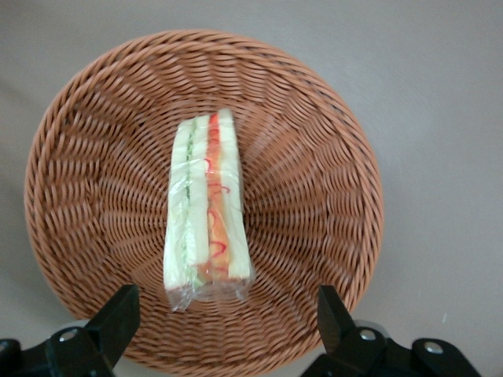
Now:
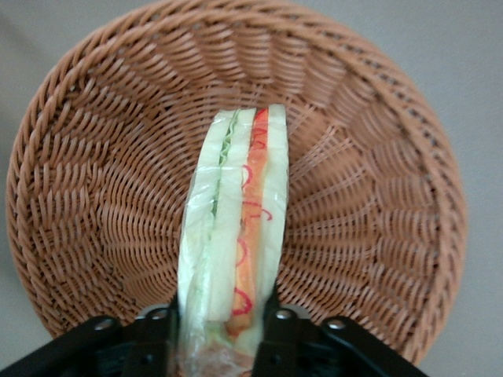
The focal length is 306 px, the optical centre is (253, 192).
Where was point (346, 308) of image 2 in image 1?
[315, 257]
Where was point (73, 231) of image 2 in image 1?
[83, 238]
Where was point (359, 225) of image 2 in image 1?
[309, 188]
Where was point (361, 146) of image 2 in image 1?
[295, 125]
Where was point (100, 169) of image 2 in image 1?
[96, 183]
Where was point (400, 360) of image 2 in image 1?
on the gripper
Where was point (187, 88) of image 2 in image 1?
[154, 106]
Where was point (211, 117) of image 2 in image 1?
[176, 125]
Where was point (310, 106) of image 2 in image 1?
[251, 102]
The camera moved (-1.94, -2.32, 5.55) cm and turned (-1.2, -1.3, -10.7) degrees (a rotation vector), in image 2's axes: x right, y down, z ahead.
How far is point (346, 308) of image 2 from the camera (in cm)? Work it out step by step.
Same point in image 1: (315, 257)
Lens distortion: small
With the camera's turn undone = (315, 257) rotated by (1.2, 1.3, 10.7) degrees = (309, 262)
Parallax in y = 262 - 308 = -46 px
Pixels from centre = 262 - 192 = 70 px
Depth = (focal length · move down - pixels from centre · move ahead) / parallax = (306 · (-2.32) - 70 · 5.55) / (-46) = (-709.92 - 388.5) / (-46) = -1098.42 / (-46) = 23.9 cm
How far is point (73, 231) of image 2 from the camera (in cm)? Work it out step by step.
Same point in image 1: (83, 238)
Lens distortion: small
With the camera's turn undone = (83, 238) rotated by (1.2, 1.3, 10.7) degrees = (87, 200)
Parallax in y = 200 - 231 = -31 px
Pixels from centre = 200 - 192 = 8 px
Depth = (focal length · move down - pixels from centre · move ahead) / parallax = (306 · (-2.32) - 8 · 5.55) / (-31) = (-709.92 - 44.4) / (-31) = -754.32 / (-31) = 24.3 cm
